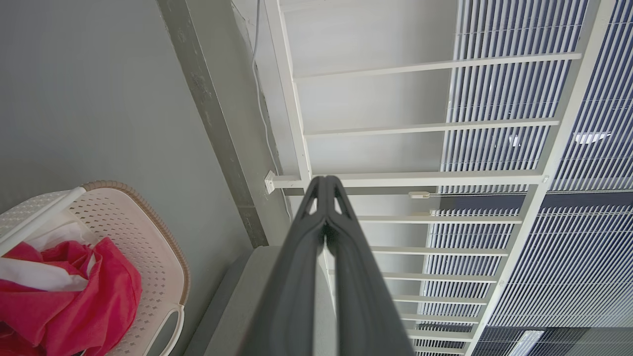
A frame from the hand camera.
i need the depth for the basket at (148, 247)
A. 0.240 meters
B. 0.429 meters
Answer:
B
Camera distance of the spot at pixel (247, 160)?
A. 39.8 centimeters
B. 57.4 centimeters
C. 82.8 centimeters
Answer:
C
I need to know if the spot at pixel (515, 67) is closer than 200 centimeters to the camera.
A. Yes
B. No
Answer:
A
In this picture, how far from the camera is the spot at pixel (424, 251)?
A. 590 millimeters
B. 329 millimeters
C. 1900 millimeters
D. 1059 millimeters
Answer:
D
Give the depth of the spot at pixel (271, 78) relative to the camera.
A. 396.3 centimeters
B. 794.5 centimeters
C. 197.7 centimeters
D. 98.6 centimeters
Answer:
D
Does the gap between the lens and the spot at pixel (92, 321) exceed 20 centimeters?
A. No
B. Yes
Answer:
B
